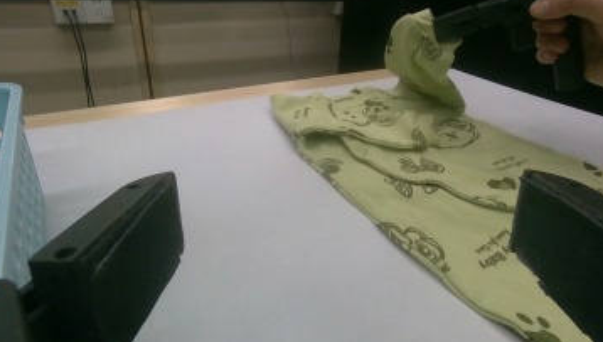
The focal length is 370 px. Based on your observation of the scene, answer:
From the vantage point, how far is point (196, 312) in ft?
0.636

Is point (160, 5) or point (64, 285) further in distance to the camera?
point (160, 5)

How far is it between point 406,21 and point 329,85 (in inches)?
9.24

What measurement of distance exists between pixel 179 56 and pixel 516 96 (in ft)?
4.166

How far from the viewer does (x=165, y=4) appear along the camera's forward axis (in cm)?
134.7

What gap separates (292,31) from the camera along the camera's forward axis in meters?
1.629

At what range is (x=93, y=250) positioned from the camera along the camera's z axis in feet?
0.203

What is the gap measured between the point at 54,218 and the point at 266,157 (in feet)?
0.550

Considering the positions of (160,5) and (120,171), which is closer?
(120,171)

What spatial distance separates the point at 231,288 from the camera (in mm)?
209

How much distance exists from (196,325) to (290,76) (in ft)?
5.357

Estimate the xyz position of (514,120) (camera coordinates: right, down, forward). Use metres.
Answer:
(0.274, -0.065, 0.459)

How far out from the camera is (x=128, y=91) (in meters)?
1.401

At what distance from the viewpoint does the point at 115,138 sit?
13.96 inches

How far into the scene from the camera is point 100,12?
1.218m

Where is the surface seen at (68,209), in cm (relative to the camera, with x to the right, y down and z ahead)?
(-16.4, 2.7, 26.0)

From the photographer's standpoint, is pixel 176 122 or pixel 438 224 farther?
pixel 176 122

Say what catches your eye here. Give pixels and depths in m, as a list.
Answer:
- pale green printed baby trousers (458,171): 0.330 m
